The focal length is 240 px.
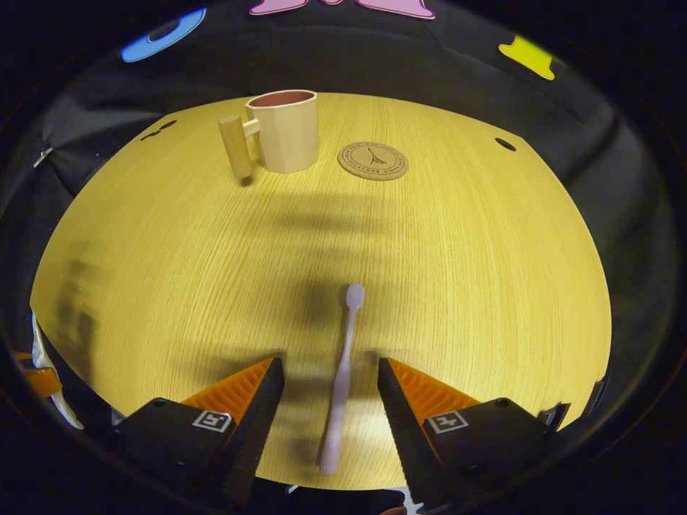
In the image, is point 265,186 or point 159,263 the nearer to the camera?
point 159,263

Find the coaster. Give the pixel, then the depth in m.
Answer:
(373, 160), 0.264 m

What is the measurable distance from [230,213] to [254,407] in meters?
0.205

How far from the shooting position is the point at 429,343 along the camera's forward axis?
0.159 metres

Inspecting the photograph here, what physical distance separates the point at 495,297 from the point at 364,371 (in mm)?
142

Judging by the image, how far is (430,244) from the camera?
207mm

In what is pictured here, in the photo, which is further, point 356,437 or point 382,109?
point 382,109

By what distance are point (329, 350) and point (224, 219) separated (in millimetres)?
174

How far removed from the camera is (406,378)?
112 millimetres

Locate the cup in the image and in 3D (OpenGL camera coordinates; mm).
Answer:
[284, 130], at (-56, 144, -192)

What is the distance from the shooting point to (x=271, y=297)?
0.172 m

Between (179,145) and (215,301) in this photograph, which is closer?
(215,301)

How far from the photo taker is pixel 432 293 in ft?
0.595

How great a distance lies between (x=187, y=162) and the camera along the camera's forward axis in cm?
27.5

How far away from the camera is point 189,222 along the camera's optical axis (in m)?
0.209

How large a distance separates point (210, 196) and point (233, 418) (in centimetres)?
25.4

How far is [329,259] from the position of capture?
0.193 meters

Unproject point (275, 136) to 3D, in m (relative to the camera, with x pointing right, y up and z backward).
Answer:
(-0.066, 0.140, -0.198)

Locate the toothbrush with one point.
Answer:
(341, 379)

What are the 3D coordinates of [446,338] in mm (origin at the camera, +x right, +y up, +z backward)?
(84, -72, -161)
